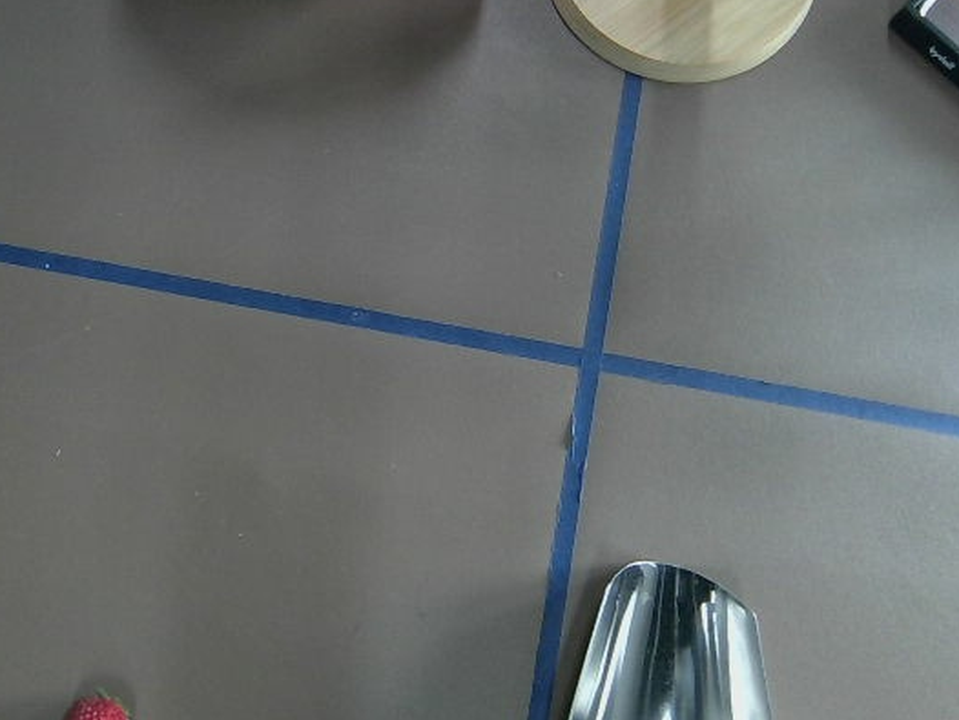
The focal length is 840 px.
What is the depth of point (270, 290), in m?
0.44
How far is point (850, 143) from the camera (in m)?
0.45
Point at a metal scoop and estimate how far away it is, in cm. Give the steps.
Location: (673, 669)
Opposite edges: (587, 649), (759, 649)
Size in the image = 759 - 587 = 172 px
True size ≈ 8.0 cm
Distance = focal length · true size / size in the image = 840 · 8.0 / 172 = 39.1 cm
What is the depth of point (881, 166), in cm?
44.5
